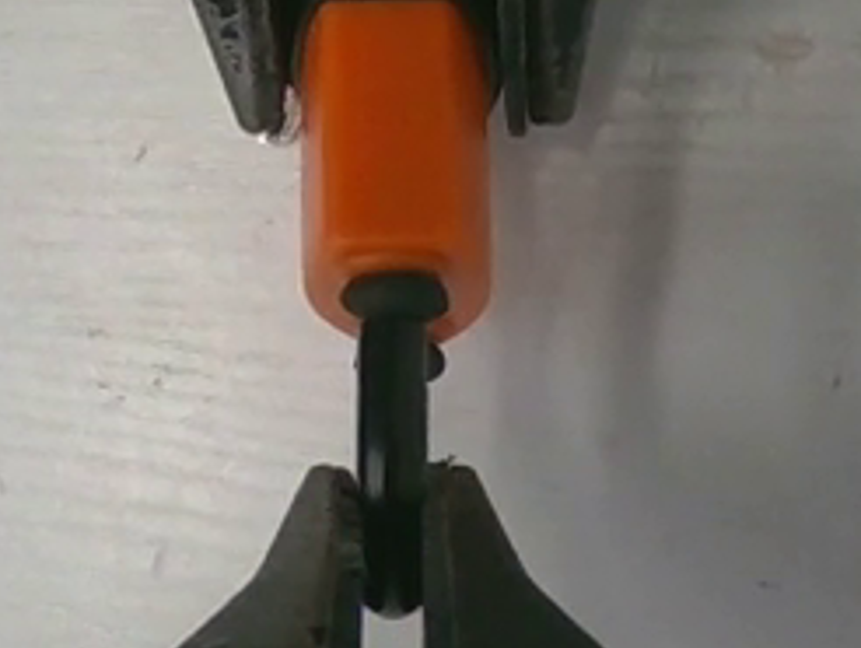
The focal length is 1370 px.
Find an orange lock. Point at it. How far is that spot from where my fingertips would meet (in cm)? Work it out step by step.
Where the fingertips would meet: pixel (398, 497), depth ≈ 14.9 cm
Orange lock: pixel (393, 78), depth ≈ 13.2 cm
Ahead = object depth - fingertip depth = 13.2 - 14.9 = -1.7 cm
Right of the fingertips ≈ 0.0 cm
Down from the fingertips ≈ -4.2 cm
Distance = √(ahead² + right² + down²) = √((-1.7)² + 0.0² + (-4.2)²) = 4.5 cm
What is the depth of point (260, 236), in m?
0.187
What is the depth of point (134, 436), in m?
0.194
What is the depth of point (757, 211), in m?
0.174
